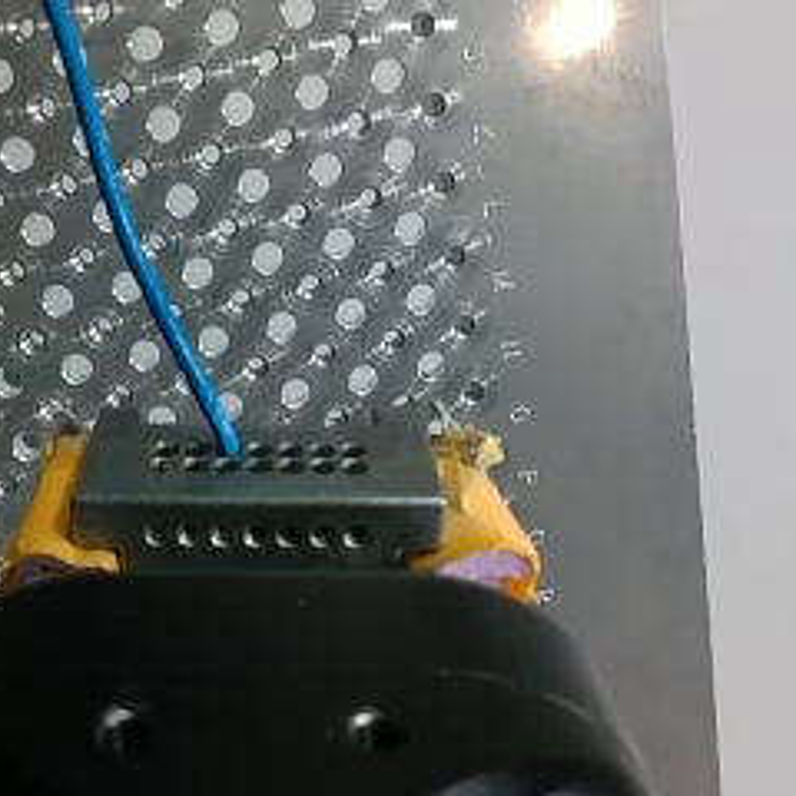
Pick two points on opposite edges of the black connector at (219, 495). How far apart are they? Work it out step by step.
True size ≈ 4.1 cm
Edges: (75, 489), (446, 506)
Size in pixels = √((446 − 75)² + (506 − 489)²) = 371 px
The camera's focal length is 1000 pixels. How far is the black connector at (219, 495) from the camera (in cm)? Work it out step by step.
Distance = focal length × true size / size in pixels = 1000 × 4.1 / 371 = 11.1 cm
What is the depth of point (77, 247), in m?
0.29
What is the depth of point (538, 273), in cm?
30.5
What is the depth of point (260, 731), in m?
0.07
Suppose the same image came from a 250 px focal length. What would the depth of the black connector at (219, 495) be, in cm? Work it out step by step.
Distance = focal length × true size / size in pixels = 250 × 4.1 / 371 = 2.8 cm
